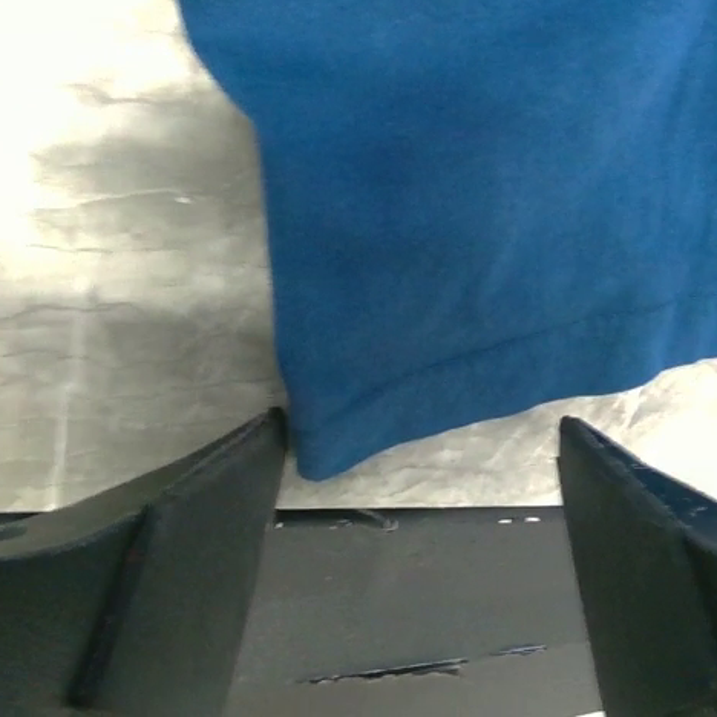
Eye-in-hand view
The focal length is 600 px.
To be level with the navy t-shirt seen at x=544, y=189, the gripper must still advance 4.3 centimeters.
For alignment with the navy t-shirt, the direction of travel is right.
